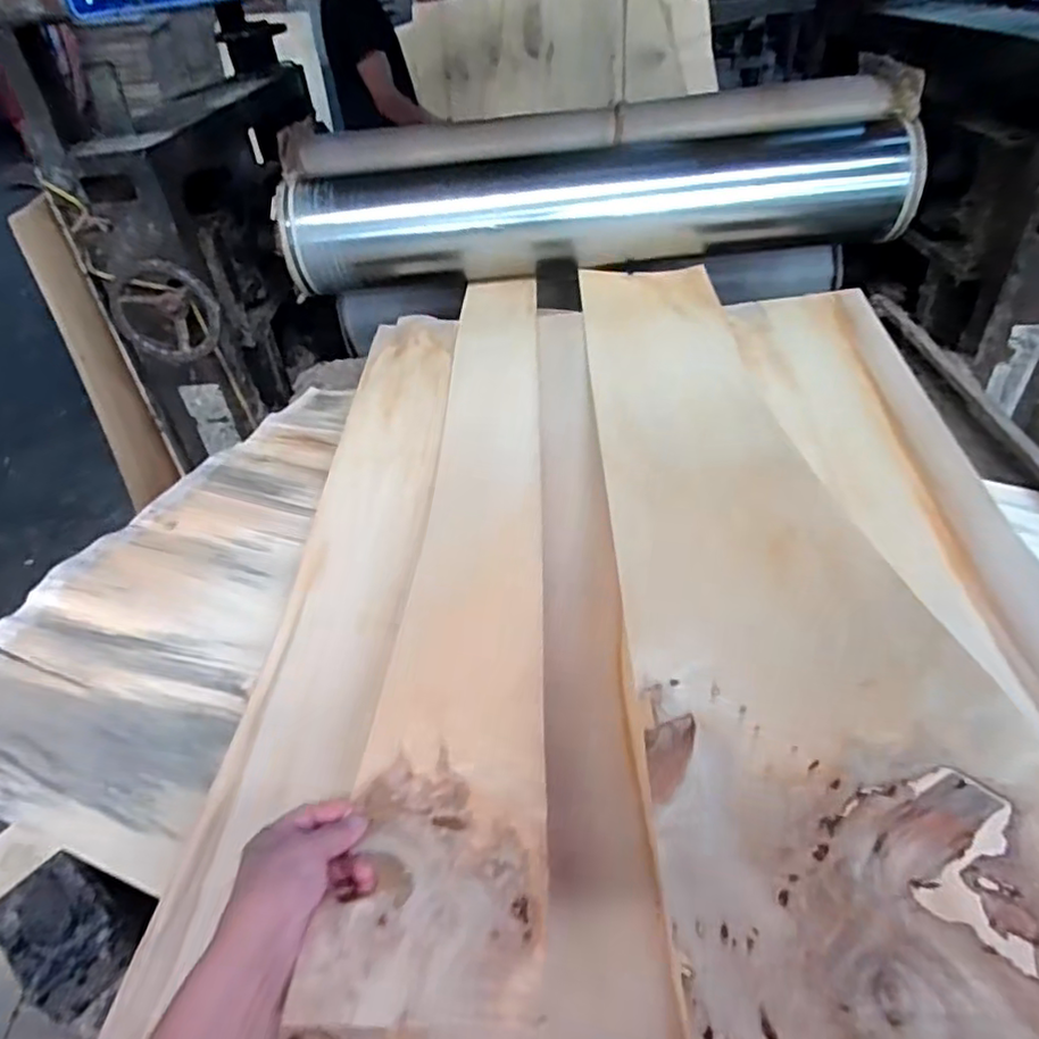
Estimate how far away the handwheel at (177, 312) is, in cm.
107.3
